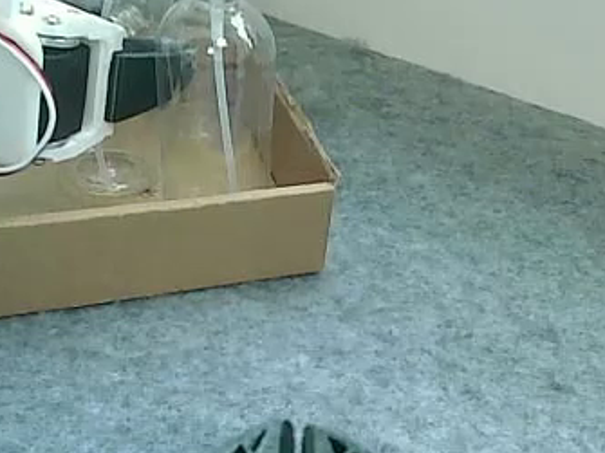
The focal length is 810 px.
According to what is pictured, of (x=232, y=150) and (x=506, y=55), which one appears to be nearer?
(x=232, y=150)

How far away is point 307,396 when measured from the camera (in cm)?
27.0

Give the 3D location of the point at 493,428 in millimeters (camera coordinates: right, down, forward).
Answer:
(64, 67, 263)

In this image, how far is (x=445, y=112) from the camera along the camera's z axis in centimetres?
44.2

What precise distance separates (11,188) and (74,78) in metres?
0.095

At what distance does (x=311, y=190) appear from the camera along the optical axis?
0.295m

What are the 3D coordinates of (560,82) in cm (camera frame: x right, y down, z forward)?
(14.2, -8.0, 44.8)

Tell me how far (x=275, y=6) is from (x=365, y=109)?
0.126 metres

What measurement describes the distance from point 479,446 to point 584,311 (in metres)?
0.089

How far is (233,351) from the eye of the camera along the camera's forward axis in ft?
0.935

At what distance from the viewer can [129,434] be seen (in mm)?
253

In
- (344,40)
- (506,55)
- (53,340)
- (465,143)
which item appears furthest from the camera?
(344,40)

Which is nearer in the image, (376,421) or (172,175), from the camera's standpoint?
(376,421)

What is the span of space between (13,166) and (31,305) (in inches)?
1.98

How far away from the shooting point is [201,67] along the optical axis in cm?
28.5

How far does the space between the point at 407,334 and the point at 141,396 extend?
9.8cm

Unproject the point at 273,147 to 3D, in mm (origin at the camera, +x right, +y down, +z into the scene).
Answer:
(-12, -34, 360)

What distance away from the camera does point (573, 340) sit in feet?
0.988

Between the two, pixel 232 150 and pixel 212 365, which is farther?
pixel 232 150

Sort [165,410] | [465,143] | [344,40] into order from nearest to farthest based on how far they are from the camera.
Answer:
1. [165,410]
2. [465,143]
3. [344,40]

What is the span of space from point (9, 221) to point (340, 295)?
0.120 metres

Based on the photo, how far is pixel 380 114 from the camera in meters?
0.435

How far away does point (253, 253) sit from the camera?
0.303 meters
